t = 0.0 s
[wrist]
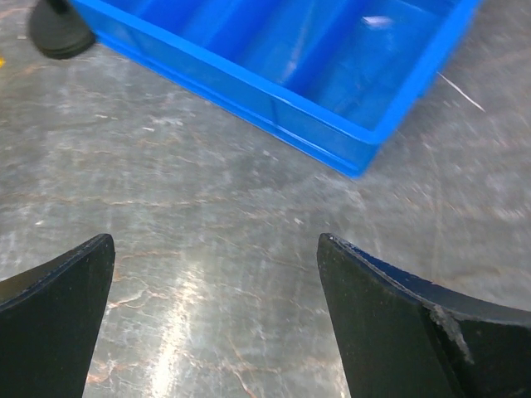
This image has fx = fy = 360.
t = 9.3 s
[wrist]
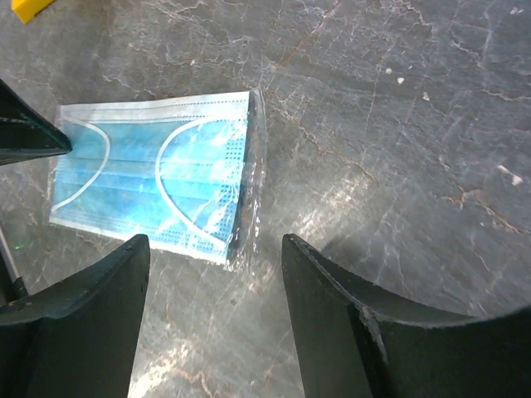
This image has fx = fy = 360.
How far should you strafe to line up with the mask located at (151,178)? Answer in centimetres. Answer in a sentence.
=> To line the gripper up with the mask located at (151,178), it needs to move 4.3 cm left.
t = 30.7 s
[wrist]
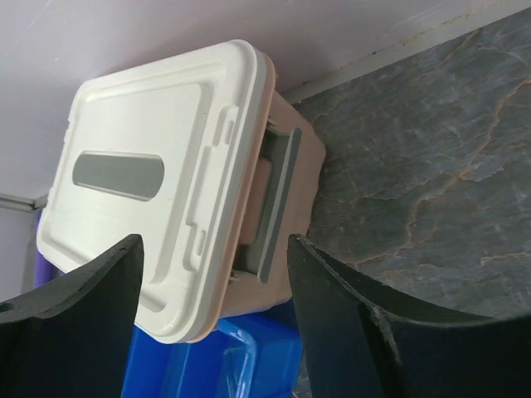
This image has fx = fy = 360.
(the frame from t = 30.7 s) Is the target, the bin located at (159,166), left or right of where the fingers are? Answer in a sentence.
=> To line up with the bin located at (159,166), the gripper must shift left.
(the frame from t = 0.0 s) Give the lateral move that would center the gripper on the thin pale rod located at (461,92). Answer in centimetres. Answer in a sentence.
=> The left/right displacement of the thin pale rod located at (461,92) relative to the tool tip is 21.9 cm right.
